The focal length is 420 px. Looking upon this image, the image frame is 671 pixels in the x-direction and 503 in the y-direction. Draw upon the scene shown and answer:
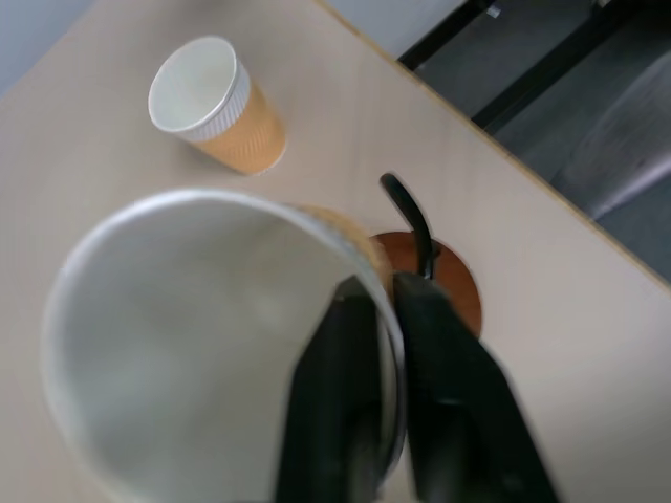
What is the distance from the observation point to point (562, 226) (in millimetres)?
247

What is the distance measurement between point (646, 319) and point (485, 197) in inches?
4.37

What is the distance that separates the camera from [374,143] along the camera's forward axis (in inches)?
12.15

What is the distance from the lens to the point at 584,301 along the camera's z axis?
23.2 centimetres

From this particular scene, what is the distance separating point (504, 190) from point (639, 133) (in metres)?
0.246

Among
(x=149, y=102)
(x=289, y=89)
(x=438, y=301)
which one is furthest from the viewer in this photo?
(x=289, y=89)

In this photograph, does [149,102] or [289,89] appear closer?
[149,102]

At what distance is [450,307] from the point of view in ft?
0.235

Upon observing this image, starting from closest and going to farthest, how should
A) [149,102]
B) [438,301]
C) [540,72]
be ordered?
[438,301] → [149,102] → [540,72]

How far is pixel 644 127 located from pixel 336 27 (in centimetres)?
30.6

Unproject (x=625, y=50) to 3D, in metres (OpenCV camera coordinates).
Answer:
(0.624, -0.441, 0.880)

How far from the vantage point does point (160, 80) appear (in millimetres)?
285

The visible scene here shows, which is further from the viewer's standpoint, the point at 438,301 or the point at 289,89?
the point at 289,89

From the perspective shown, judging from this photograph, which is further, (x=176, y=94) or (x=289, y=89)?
(x=289, y=89)

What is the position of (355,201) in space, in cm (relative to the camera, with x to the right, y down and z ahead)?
(1.4, -3.8, 30.2)

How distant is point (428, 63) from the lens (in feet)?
3.325

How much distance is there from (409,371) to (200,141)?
0.259m

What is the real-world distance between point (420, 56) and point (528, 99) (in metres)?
0.280

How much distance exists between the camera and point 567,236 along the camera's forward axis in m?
0.244

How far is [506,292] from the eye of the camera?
9.74 inches

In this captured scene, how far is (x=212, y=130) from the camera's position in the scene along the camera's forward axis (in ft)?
0.903

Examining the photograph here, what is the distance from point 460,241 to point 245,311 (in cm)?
17.5

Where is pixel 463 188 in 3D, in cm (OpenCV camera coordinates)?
(8.5, -4.4, 27.4)
